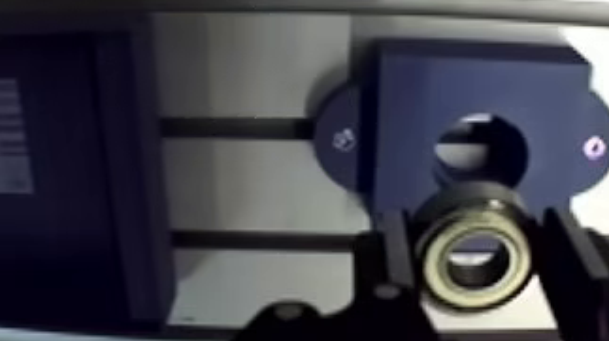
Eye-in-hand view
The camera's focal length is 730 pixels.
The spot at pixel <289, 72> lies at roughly 268 millimeters from the camera.
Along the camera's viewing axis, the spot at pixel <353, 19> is 259 millimeters out.
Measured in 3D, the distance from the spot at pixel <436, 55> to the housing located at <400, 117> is 25 millimeters.
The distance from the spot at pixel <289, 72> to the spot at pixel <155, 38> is 52 millimeters.
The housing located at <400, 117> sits 248 millimeters from the camera.
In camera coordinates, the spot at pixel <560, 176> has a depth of 254 millimeters.
